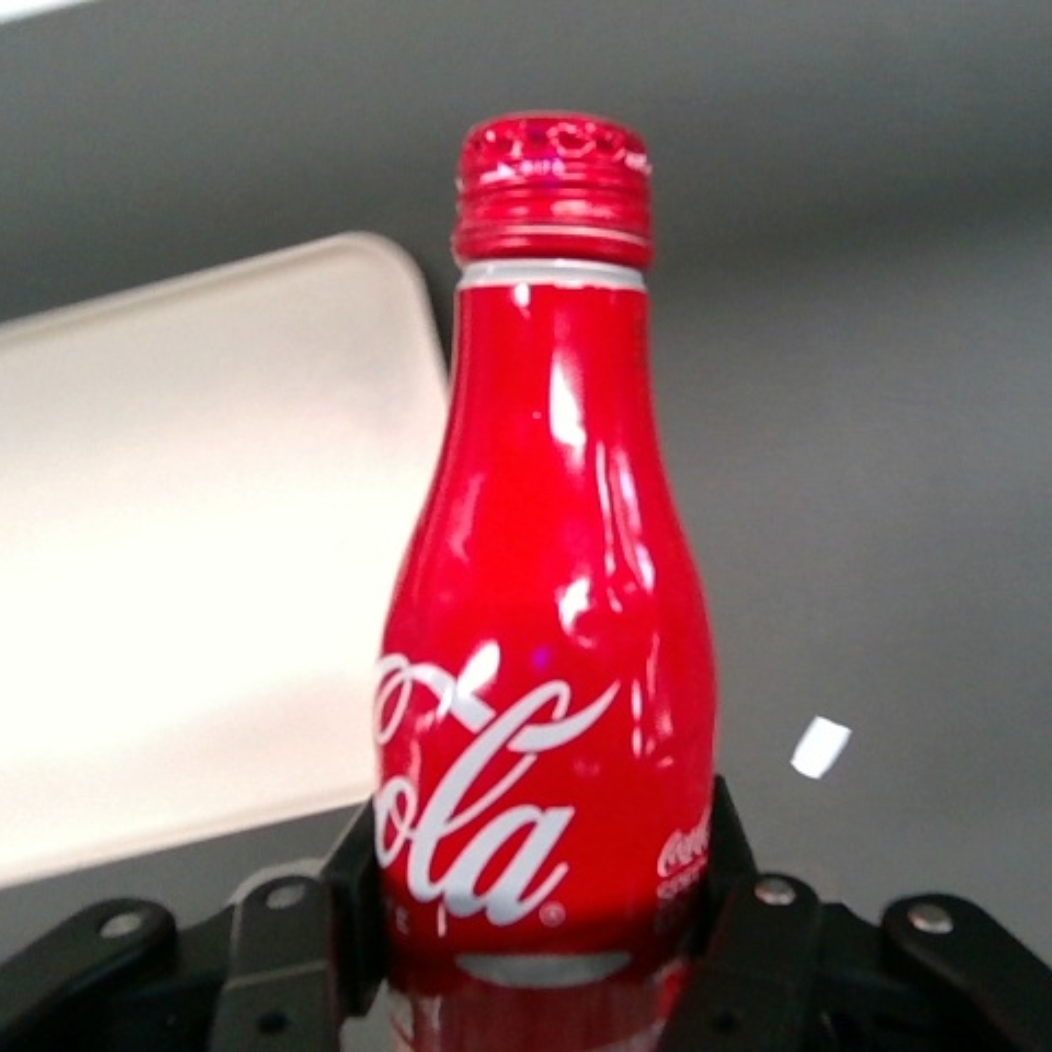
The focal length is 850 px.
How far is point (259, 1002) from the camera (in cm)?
7.9
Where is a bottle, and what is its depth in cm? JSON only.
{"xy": [544, 722], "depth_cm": 10.1}
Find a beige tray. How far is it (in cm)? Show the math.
Position in the image: (154, 492)
Endpoints: (83, 305), (210, 834)
Span in pixels = √((210 − 83)² + (834 − 305)²) = 544 px
Actual span ≈ 27.3 cm
Distance from the camera = focal length × actual span / span in pixels = 850 × 27.3 / 544 = 42.7 cm
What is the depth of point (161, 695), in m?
0.425
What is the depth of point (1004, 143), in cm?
39.8
